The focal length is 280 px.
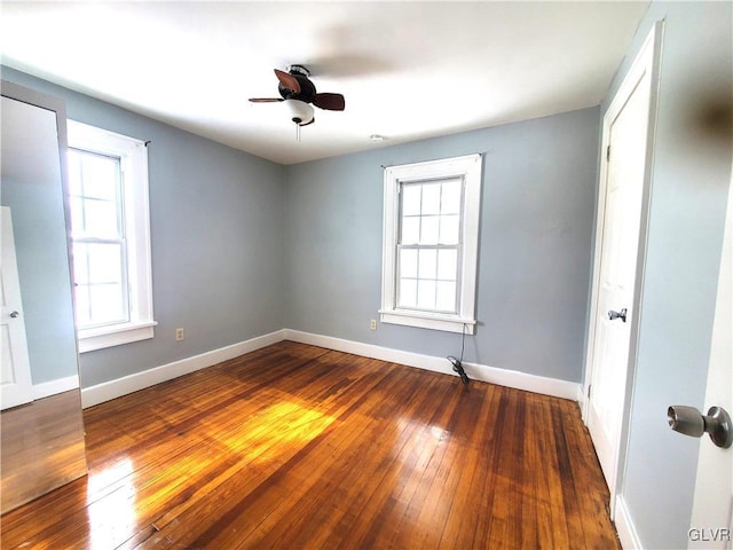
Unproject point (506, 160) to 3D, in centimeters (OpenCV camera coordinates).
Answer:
(128, -104, 260)

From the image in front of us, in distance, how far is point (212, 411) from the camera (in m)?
2.23

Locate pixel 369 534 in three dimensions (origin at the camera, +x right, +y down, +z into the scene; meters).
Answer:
(0.01, 1.16, 1.27)

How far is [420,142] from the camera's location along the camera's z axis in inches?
118

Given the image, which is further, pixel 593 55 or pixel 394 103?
pixel 394 103

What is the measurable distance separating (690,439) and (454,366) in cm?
207

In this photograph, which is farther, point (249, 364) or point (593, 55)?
point (249, 364)

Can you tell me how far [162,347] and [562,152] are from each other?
401 centimetres

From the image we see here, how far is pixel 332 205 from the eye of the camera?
356 centimetres

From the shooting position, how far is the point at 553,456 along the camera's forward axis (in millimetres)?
1774

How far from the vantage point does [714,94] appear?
818 millimetres

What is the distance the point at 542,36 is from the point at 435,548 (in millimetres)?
2551

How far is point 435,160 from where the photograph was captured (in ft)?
9.53

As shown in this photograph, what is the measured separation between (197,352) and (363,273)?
2000mm

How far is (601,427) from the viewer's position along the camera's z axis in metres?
1.72

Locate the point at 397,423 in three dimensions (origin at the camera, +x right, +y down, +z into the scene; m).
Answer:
(0.23, 1.11, 2.11)

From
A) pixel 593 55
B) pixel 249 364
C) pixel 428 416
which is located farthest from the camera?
pixel 249 364

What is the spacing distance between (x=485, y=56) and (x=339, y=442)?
2581mm

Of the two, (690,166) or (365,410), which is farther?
(365,410)

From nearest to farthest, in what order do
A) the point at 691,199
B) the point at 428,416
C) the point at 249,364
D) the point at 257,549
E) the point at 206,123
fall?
the point at 691,199 < the point at 257,549 < the point at 428,416 < the point at 206,123 < the point at 249,364

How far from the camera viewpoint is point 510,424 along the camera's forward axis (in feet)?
6.90

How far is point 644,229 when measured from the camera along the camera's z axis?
1236 mm

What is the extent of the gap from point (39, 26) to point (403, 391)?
332 centimetres
